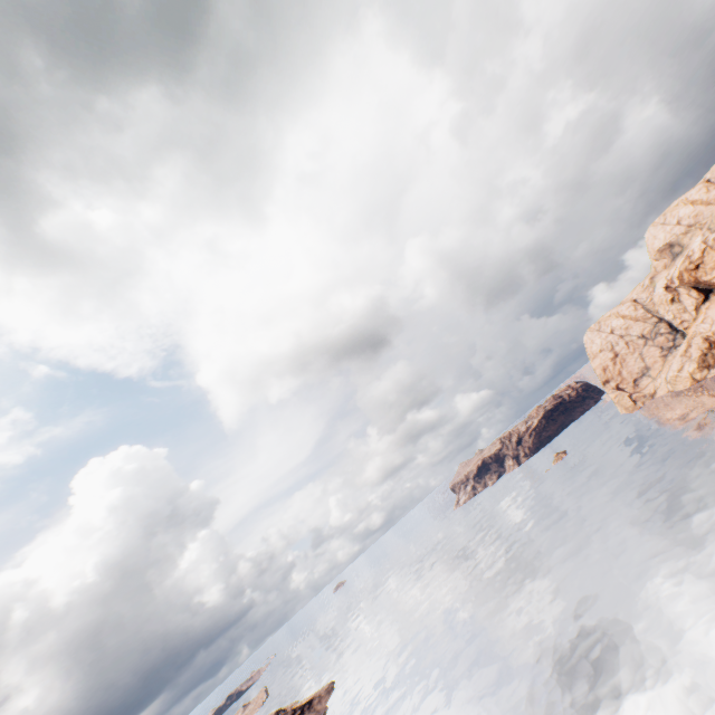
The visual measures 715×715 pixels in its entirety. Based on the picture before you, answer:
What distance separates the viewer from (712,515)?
4800cm

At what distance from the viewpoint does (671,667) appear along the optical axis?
34.4 meters

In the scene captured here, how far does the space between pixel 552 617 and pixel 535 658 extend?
7518 mm

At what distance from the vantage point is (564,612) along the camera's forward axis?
5344cm

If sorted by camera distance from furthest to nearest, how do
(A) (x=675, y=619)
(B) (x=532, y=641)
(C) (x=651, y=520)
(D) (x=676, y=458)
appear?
(D) (x=676, y=458) > (C) (x=651, y=520) > (B) (x=532, y=641) > (A) (x=675, y=619)

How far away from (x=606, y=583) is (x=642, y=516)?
15212 mm

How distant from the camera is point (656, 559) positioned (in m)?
48.7

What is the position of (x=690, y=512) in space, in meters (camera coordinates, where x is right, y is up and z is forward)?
(48.24, -22.38, 51.72)

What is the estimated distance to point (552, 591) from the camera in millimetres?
60812

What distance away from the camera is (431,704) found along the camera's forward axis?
5875 centimetres

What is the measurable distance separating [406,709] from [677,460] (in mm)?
67033

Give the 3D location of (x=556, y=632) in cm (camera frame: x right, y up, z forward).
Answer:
(2840, -3921, 5091)

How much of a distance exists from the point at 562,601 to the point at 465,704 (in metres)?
21.0

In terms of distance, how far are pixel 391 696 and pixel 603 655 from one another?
49322 millimetres

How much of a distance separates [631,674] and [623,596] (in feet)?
41.1

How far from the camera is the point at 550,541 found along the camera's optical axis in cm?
7806

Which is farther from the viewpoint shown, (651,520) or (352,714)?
(352,714)

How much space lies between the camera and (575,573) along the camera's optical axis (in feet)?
197

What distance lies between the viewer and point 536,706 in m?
42.5

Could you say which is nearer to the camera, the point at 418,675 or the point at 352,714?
the point at 418,675

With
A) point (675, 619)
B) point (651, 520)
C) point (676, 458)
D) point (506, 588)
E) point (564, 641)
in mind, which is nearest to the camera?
point (675, 619)

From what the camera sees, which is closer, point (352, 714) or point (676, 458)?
point (676, 458)

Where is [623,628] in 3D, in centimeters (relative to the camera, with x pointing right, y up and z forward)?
(3186, -3240, 4275)
